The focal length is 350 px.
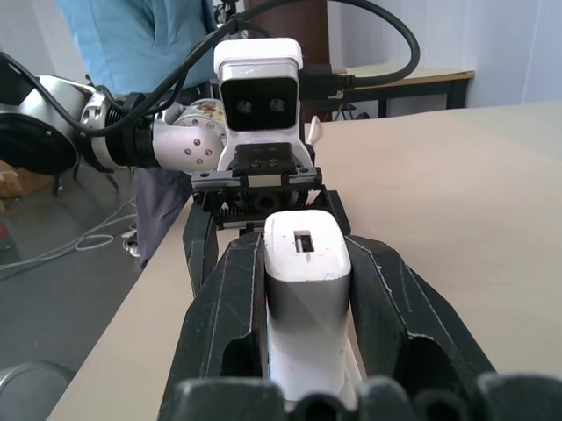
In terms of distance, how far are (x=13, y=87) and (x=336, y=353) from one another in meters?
0.303

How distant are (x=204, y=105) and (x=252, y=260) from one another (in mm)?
240

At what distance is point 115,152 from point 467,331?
292 mm

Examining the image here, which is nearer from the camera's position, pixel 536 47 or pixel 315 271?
pixel 315 271

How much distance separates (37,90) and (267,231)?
0.894 ft

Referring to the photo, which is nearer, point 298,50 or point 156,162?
point 298,50

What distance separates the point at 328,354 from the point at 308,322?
16 millimetres

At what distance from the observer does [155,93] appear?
21.3 cm

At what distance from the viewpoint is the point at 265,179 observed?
190 mm

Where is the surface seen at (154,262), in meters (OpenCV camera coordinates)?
(-0.094, 0.041, 0.268)

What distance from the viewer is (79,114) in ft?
0.916

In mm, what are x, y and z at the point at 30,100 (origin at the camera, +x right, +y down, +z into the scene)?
(-189, -85, 264)

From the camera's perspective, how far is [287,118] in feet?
0.651

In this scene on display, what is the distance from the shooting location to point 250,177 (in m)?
0.189

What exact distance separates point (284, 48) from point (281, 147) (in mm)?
56

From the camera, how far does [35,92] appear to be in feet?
0.881

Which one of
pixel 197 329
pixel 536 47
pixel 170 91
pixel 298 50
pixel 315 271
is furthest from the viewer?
pixel 536 47

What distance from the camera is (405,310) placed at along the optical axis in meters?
0.063

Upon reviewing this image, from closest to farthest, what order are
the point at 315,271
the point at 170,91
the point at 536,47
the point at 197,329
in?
the point at 197,329 < the point at 315,271 < the point at 170,91 < the point at 536,47

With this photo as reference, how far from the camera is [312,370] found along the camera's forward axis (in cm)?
10.2

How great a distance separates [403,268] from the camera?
0.075 metres

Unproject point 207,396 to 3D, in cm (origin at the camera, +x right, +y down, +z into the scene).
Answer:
(-1.0, 2.6, 4.9)

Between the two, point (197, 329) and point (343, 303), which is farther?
point (343, 303)
